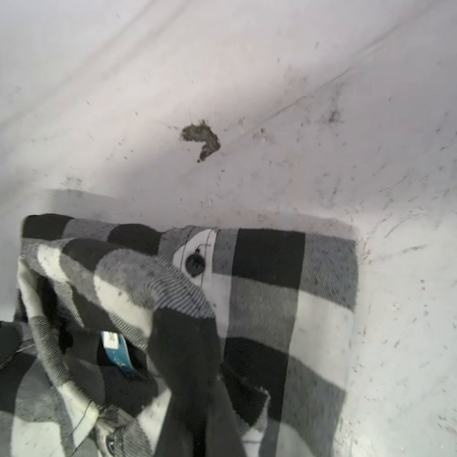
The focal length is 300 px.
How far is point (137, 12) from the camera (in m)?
0.238
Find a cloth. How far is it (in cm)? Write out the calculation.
Position in the image: (71, 421)
Opposite edges: (15, 355), (347, 378)
Apparent size = sqrt((347 - 15)^2 + (378 - 355)^2) = 333 px
Actual size: about 21.9 cm
Distance from the camera = focal length * actual size / apparent size = 300 * 21.9 / 333 = 19.7 cm
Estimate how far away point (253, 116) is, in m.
0.206
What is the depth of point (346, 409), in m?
0.186
